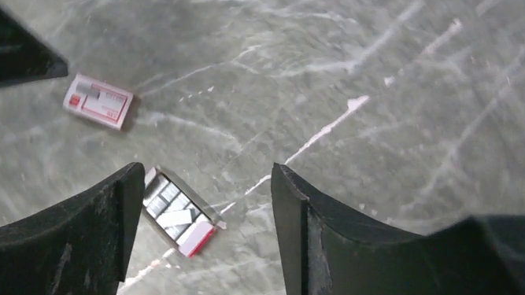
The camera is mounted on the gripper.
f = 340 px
Are my finger tips less than 10 cm off from the red-and-white box @ <97, 101>?
Answer:
nope
